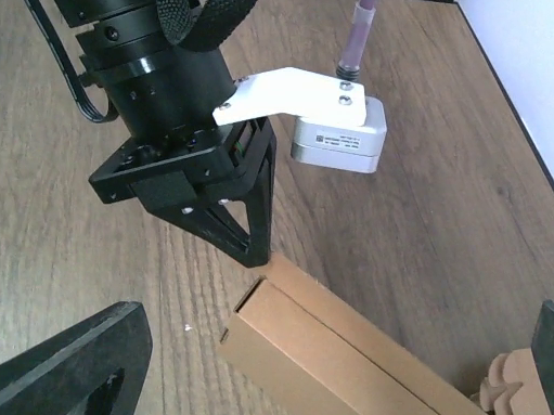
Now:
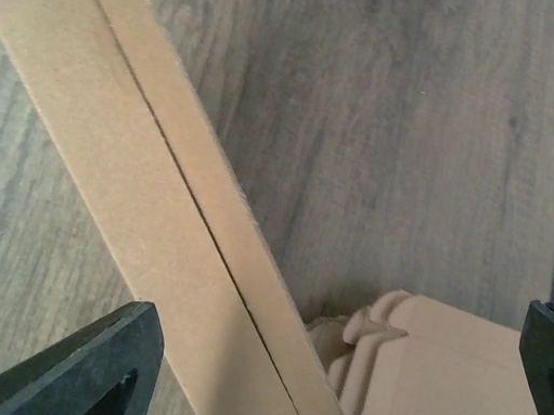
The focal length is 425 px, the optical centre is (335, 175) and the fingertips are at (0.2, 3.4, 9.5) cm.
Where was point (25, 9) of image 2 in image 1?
[266, 317]
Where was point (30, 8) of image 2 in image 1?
[267, 315]
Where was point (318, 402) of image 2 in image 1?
out of view
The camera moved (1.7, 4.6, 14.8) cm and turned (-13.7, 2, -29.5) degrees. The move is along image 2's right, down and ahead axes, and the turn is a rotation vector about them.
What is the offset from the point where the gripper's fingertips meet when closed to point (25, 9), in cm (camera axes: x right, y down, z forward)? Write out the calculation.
Match in image 1: (266, 317)
Lens distortion: small
Without the rotation = (266, 317) rotated by (13.7, -2, 29.5) degrees = (220, 162)
Parallax in x = 220 - 25 = 195 px
Pixels from centre = 220 - 335 = -115 px
Depth = (focal length × move right - pixels from centre × move ahead) / parallax = (425 × 1.7 - (-115) × 14.8) / 195 = (722.5 - (-1702)) / 195 = 2424.5 / 195 = 12.4 cm
Right of the camera ≈ -9.2 cm
Down from the camera ≈ -4.9 cm
Offset = (right, down, depth) - fingertips = (-9.2, -4.9, 12.4) - (0.2, 3.4, 9.5) = (-9.4, -8.3, 2.9) cm
Is that point where the fingertips would close? no
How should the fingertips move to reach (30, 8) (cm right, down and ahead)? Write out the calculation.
Match in image 1: (267, 315)
Lens distortion: small
Without the rotation = (267, 315) rotated by (13.7, -2, 29.5) degrees = (222, 161)
Parallax in x = 222 - 30 = 192 px
Pixels from centre = 222 - 335 = -113 px
Depth = (focal length × move right - pixels from centre × move ahead) / parallax = (425 × 1.7 - (-113) × 14.8) / 192 = (722.5 - (-1672.4)) / 192 = 2394.9 / 192 = 12.5 cm
Right of the camera ≈ -9.1 cm
Down from the camera ≈ -5.0 cm
Offset = (right, down, depth) - fingertips = (-9.1, -5.0, 12.5) - (0.2, 3.4, 9.5) = (-9.3, -8.4, 3.0) cm
Is that point where the fingertips would close? no
